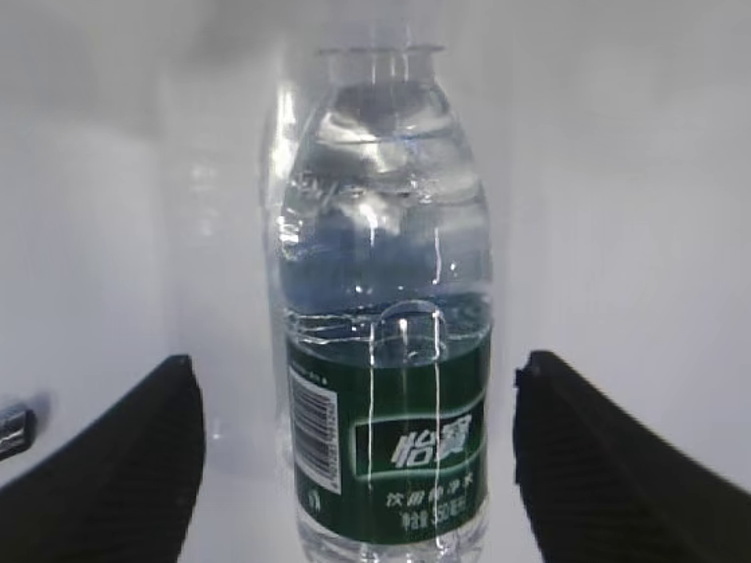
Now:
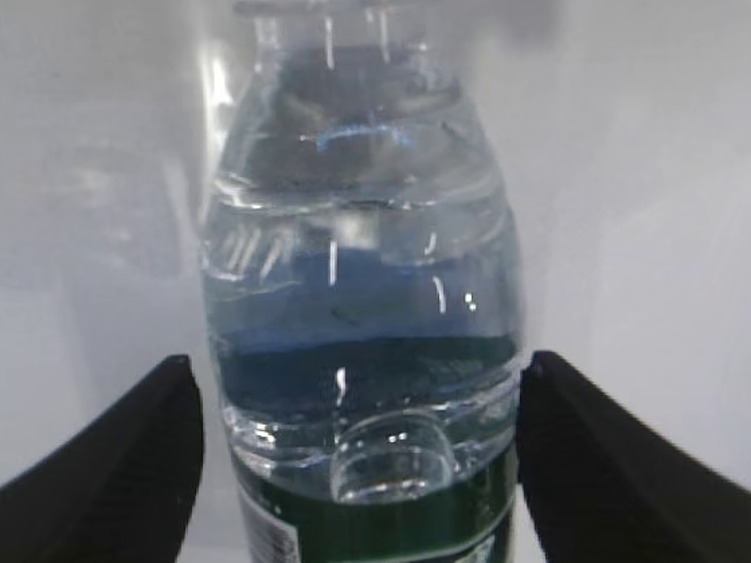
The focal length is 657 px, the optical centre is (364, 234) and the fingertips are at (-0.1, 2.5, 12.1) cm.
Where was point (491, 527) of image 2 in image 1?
[468, 406]
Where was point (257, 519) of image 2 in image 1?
[306, 394]
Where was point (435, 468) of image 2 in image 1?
[431, 347]
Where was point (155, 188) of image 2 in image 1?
[240, 180]
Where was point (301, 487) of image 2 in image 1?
[342, 357]
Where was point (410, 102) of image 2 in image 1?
[421, 119]
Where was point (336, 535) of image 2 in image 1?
[363, 395]
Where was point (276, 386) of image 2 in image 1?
[328, 290]
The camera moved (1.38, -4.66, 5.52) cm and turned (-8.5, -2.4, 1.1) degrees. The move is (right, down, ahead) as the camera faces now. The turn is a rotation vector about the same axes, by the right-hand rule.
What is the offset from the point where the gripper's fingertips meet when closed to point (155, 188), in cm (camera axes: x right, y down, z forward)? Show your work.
In image 1: (240, 180)
Lens distortion: small
Without the rotation = (240, 180) rotated by (8.5, 2.4, -1.1) degrees = (264, 83)
Parallax in x = 264 - 155 = 109 px
Pixels from centre = 264 - 364 = -100 px
Depth = (focal length * move right - pixels from centre * move ahead) / parallax = (657 * 1.38 - (-100) * 5.52) / 109 = (906.66 - (-552)) / 109 = 1458.66 / 109 = 13.4 cm
Right of the camera = (x - centre x) * depth / focal length = (155 - 364) * 13.4 / 657 = -4.3 cm
Down from the camera = (y - centre y) * depth / focal length = (188 - 234) * 13.4 / 657 = -0.9 cm
From the fingertips = (right, down, depth) - fingertips = (-4.3, -0.9, 13.4) - (-0.1, 2.5, 12.1) = (-4.2, -3.4, 1.3) cm
Is that point where the fingertips would close? no
